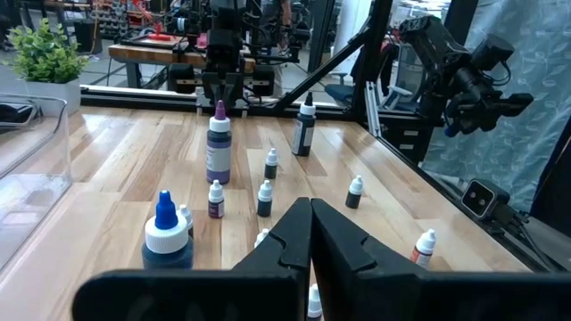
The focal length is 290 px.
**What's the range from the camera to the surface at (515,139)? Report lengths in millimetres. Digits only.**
1624

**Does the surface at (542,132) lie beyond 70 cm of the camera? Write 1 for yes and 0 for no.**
1

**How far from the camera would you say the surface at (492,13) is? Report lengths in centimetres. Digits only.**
148.7

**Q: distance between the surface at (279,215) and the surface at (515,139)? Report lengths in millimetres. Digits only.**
1812

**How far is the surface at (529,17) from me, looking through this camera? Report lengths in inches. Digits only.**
58.9

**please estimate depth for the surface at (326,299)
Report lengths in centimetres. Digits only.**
8.1

